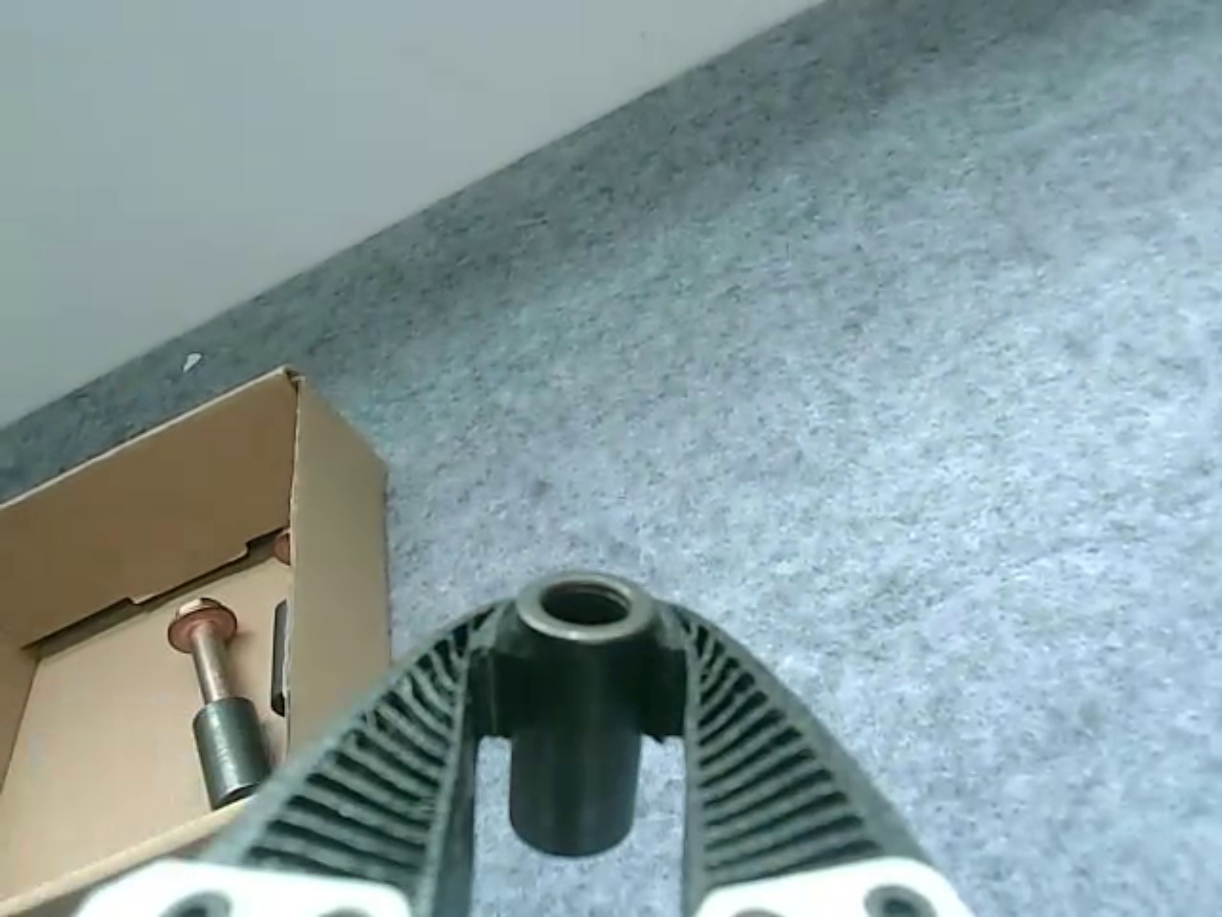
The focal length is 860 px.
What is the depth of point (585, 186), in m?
0.39
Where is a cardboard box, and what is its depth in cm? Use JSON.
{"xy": [167, 520], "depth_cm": 30.2}
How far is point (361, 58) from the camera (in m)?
0.38
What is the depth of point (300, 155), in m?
0.40
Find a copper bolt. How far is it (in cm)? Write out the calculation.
Location: (205, 625)
Edge pixels: (198, 682), (205, 598)
Apparent size = sqrt((205 - 198)^2 + (682 - 598)^2) = 84 px
True size ≈ 2.8 cm
Distance = focal length * true size / apparent size = 860 * 2.8 / 84 = 28.7 cm
